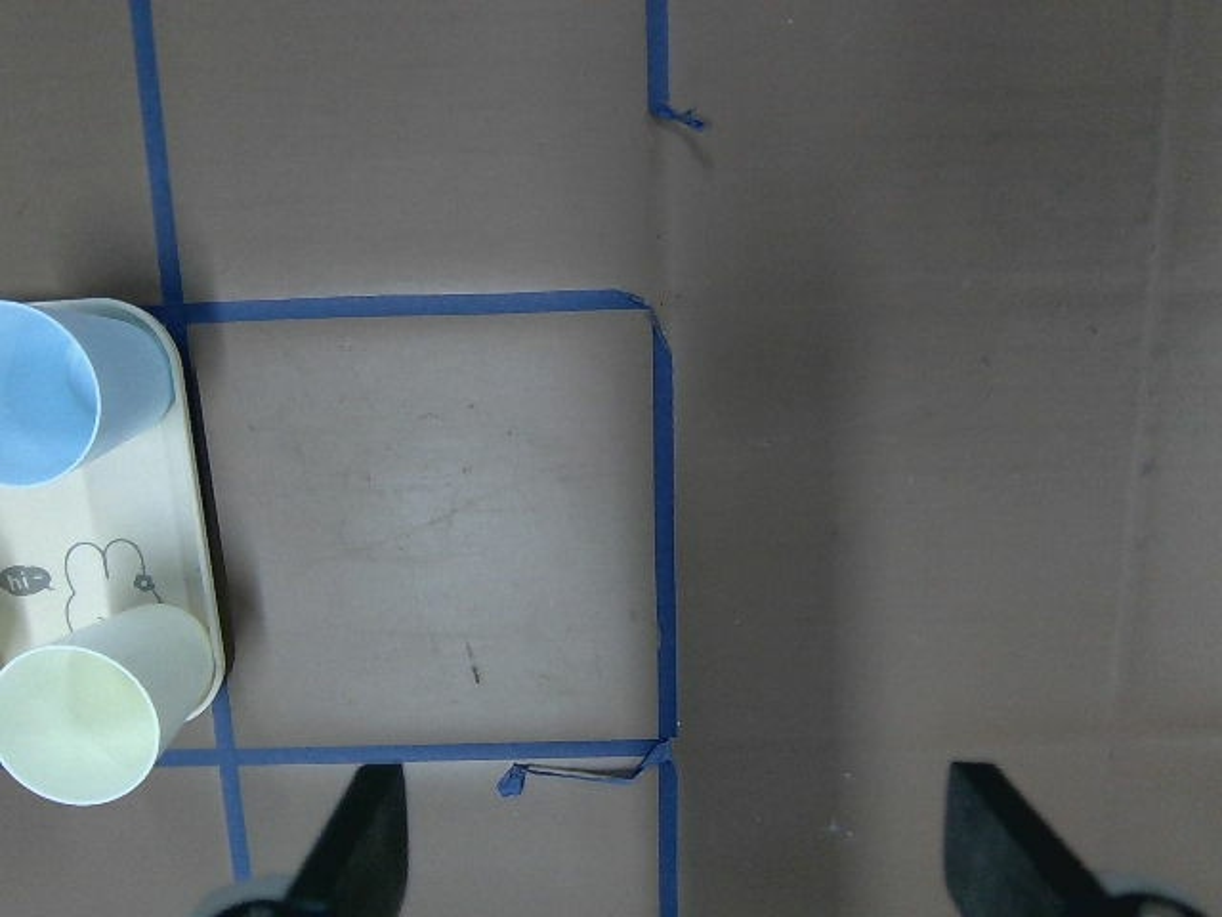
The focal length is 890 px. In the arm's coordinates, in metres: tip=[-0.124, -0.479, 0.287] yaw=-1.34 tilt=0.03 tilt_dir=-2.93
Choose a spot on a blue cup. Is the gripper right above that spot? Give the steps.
Blue cup: at (60, 392)
Going straight down, the gripper lands at: (644, 492)
Error right in the image ≈ -0.288 m
Error up in the image ≈ 0.057 m
Image right, in the arm's axes = (cos(yaw), sin(yaw)) = (cos(-1.34), sin(-1.34)) = (0.229, -0.973)
Image up, in the arm's axes = (-sin(yaw), cos(yaw)) = (0.973, 0.229)
Move = error right × image right + error up × image up = -0.288 × (0.229, -0.973) + 0.057 × (0.973, 0.229) = (-0.010, 0.293) m
Goal = tip + move = (-0.124, -0.479) + (-0.010, 0.293) = (-0.134, -0.186) m
Length of the move = √((-0.010)² + 0.293²) = 0.293 m
Lined up (within 0.02 m)? 0.293 ≥ 0.02, so no
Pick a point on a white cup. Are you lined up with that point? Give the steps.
White cup: at (98, 707)
Going straight down, the gripper lands at: (644, 492)
Error right in the image ≈ -0.280 m
Error up in the image ≈ -0.102 m
Image right, in the arm's axes = (cos(yaw), sin(yaw)) = (cos(-1.34), sin(-1.34)) = (0.229, -0.973)
Image up, in the arm's axes = (-sin(yaw), cos(yaw)) = (0.973, 0.229)
Move = error right × image right + error up × image up = -0.280 × (0.229, -0.973) + (-0.102) × (0.973, 0.229) = (-0.163, 0.249) m
Goal = tip + move = (-0.124, -0.479) + (-0.163, 0.249) = (-0.287, -0.230) m
Length of the move = √((-0.163)² + 0.249²) = 0.298 m
Lined up (within 0.02 m)? 0.298 ≥ 0.02, so no
